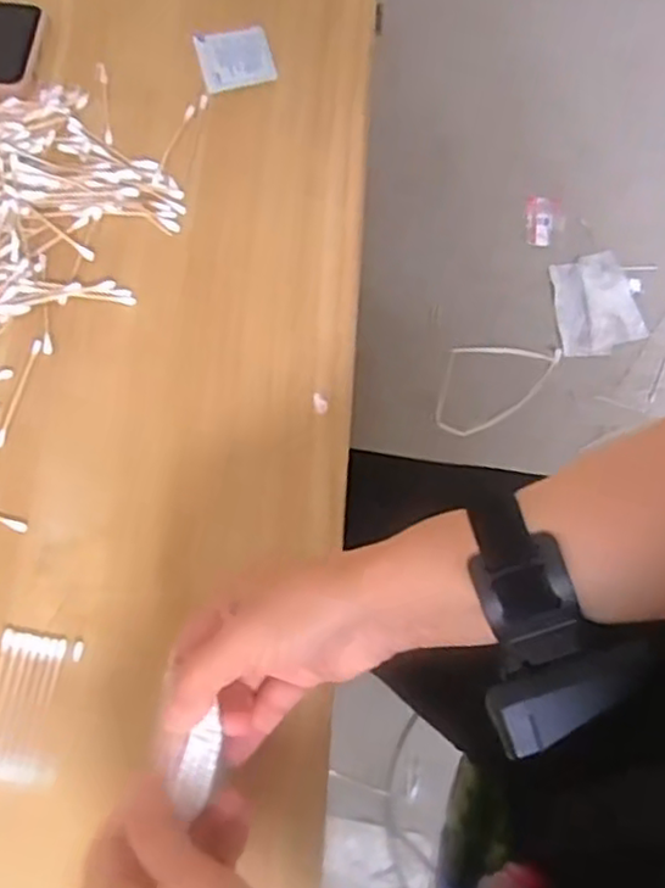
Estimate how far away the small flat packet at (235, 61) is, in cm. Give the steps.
Endpoints: (199, 67), (272, 50)
Actual size ≈ 5.2 cm
Size in the image = √((272 − 199)² + (67 − 50)²) = 75 px
Focal length ≈ 780 px
Distance = focal length × actual size / size in the image = 780 × 5.2 / 75 = 54.1 cm
